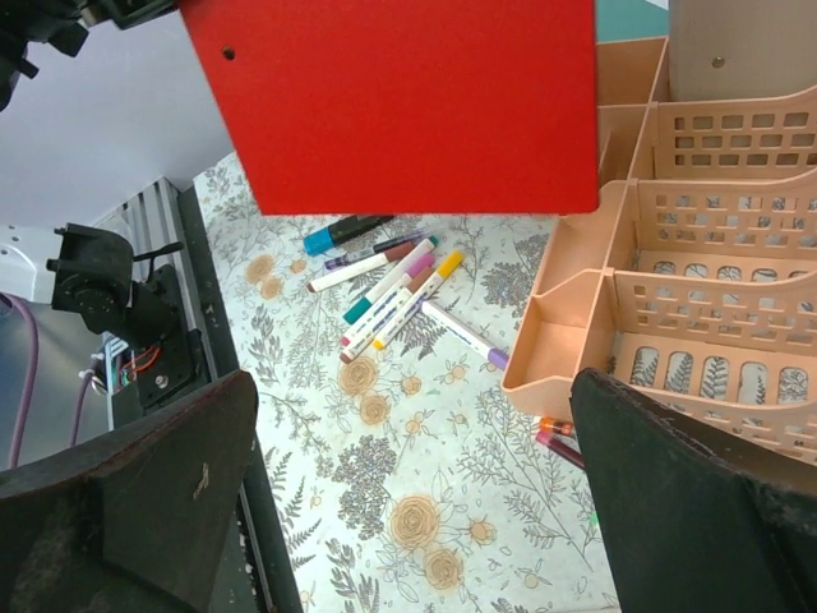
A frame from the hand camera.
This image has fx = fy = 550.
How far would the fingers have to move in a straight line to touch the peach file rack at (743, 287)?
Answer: about 10.8 in
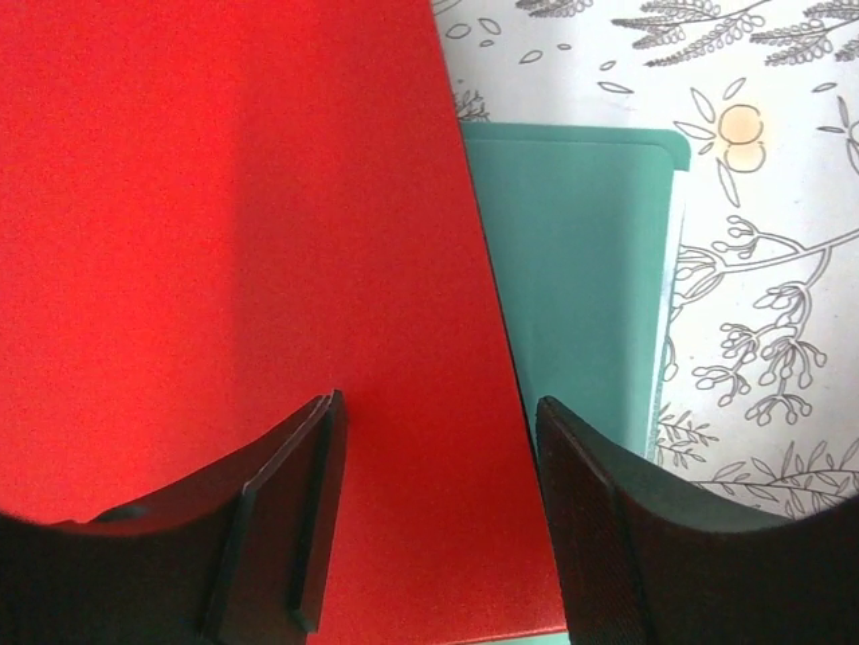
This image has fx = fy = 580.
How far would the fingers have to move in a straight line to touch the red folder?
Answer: about 3.3 in
